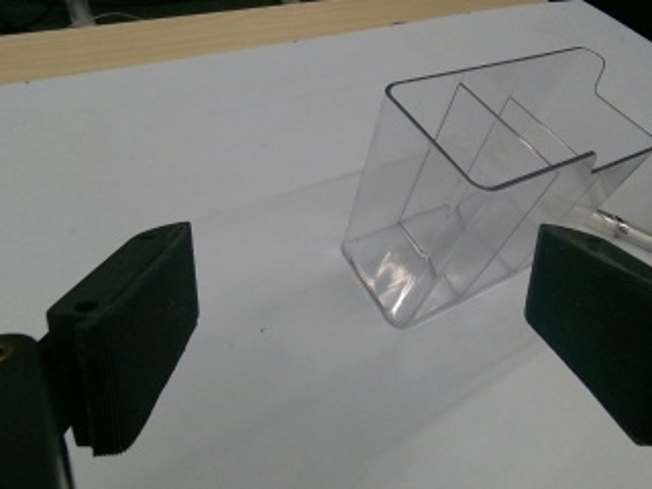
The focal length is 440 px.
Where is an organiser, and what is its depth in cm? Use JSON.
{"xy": [504, 147], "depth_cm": 19.3}
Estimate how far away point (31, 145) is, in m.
0.259
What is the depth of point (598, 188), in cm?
20.7
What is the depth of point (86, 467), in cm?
16.8
